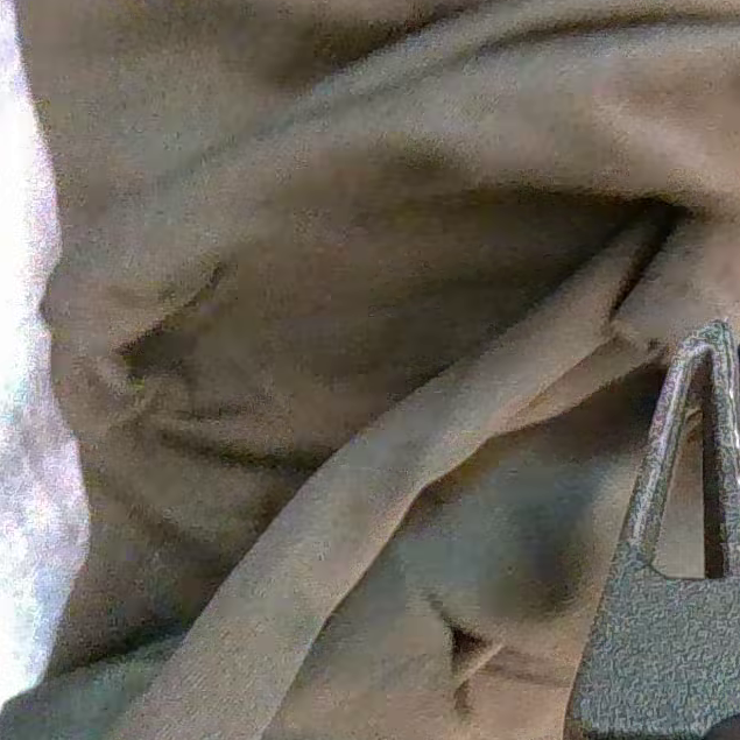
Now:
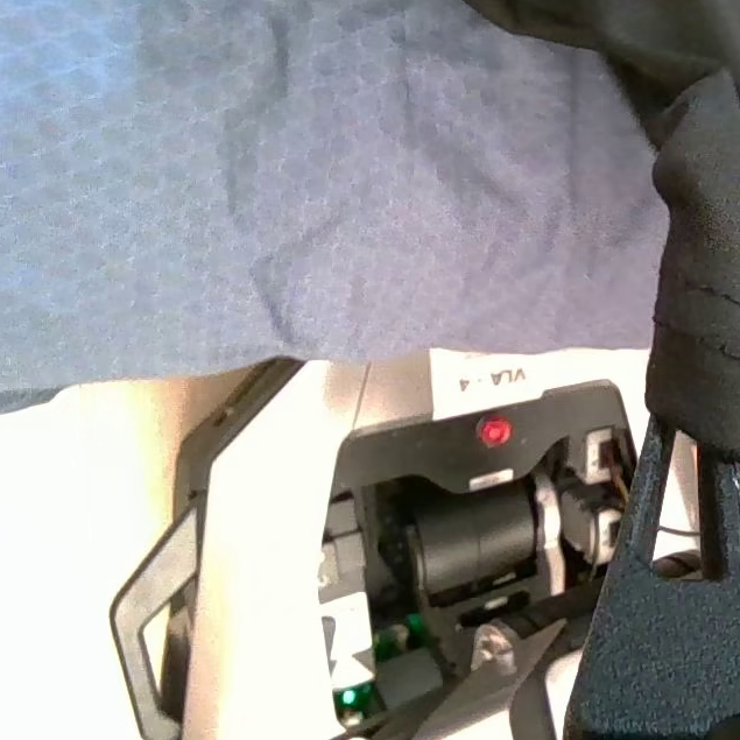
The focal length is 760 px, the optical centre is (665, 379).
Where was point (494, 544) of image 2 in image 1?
out of view
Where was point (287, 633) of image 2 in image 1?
out of view
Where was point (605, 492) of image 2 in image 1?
hidden
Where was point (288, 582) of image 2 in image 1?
out of view
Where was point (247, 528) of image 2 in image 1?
out of view
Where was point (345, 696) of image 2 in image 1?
out of view
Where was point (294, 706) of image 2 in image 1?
out of view
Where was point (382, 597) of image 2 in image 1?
out of view
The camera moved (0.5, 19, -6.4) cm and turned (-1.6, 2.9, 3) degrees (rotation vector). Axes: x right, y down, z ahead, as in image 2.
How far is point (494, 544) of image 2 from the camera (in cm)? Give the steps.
In image 1: out of view, so can't triangulate
Estimated depth ≈ 72.7 cm
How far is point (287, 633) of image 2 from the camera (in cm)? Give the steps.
In image 1: out of view, so can't triangulate
Estimated depth ≈ 61.7 cm
